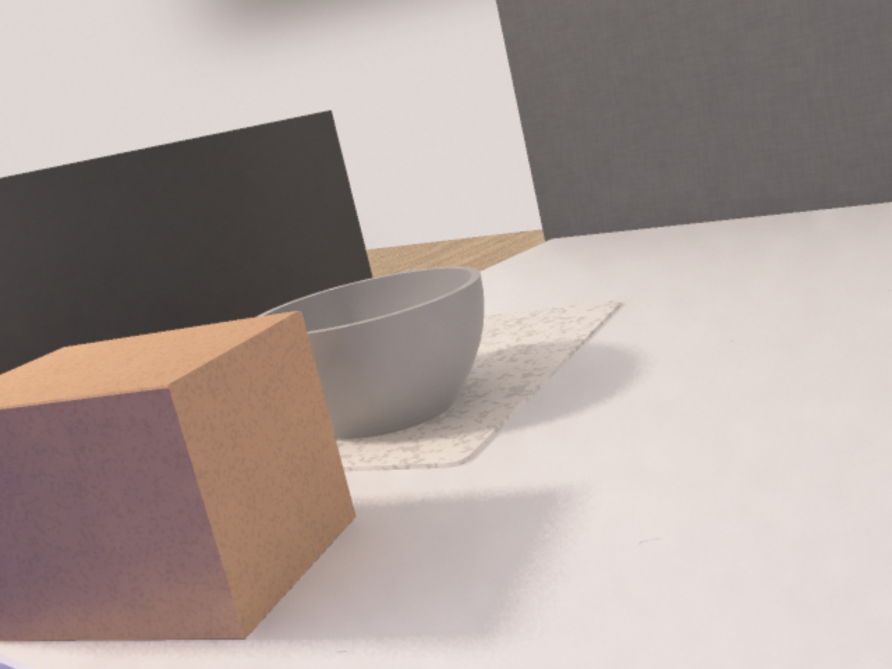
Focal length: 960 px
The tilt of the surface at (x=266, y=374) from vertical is 0°.
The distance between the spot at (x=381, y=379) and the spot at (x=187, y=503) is 6.8 in.
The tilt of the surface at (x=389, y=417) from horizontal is 53°.
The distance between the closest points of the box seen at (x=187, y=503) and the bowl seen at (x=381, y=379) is 2.5 in.
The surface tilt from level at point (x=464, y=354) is 65°.
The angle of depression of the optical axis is 13°.
